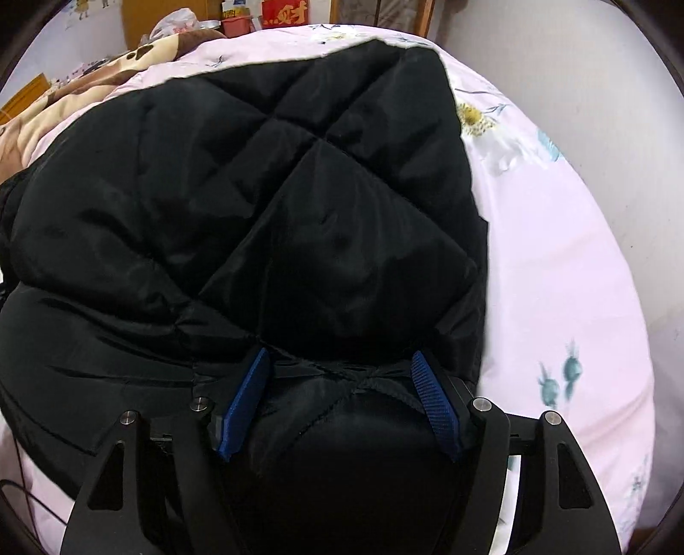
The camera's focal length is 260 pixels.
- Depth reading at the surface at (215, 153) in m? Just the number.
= 0.089
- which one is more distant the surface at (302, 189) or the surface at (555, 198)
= surface at (555, 198)
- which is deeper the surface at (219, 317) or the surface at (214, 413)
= surface at (219, 317)
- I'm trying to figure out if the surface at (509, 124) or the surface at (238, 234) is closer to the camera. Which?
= surface at (238, 234)
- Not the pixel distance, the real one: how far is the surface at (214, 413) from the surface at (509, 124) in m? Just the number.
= 0.323
